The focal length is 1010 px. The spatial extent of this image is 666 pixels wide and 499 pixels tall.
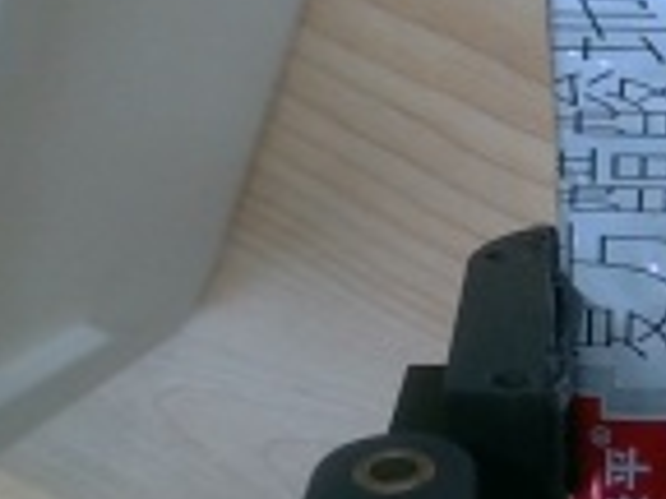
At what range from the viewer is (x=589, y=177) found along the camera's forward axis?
0.084 m

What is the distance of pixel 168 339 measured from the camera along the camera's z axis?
258 millimetres

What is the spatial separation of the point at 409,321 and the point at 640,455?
0.492 feet

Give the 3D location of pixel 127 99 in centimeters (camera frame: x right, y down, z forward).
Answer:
(-2.9, -2.3, 16.3)

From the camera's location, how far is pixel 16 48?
0.124m

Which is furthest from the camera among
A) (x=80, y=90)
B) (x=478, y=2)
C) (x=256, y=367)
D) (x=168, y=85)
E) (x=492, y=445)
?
(x=256, y=367)

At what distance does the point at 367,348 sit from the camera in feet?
0.802

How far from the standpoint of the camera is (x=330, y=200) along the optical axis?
0.240 meters

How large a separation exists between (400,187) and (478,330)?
5.98 inches

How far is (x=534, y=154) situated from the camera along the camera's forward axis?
22.4 cm

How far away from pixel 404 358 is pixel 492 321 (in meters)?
0.158

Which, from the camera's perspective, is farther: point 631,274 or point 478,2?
point 478,2

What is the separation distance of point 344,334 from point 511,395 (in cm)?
17.1

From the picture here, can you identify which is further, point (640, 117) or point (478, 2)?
point (478, 2)

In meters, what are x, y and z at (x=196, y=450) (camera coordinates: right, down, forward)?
(-0.032, 0.050, 0.263)

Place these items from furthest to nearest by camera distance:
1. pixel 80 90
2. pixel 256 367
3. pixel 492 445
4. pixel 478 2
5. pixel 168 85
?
pixel 256 367 → pixel 478 2 → pixel 168 85 → pixel 80 90 → pixel 492 445

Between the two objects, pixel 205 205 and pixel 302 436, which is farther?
pixel 302 436

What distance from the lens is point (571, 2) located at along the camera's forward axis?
0.080 meters

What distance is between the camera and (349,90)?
9.21 inches

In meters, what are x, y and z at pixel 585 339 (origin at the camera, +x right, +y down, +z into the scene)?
(0.023, 0.008, 0.089)

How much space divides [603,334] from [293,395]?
0.558 ft

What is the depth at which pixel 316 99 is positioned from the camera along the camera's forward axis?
0.237m
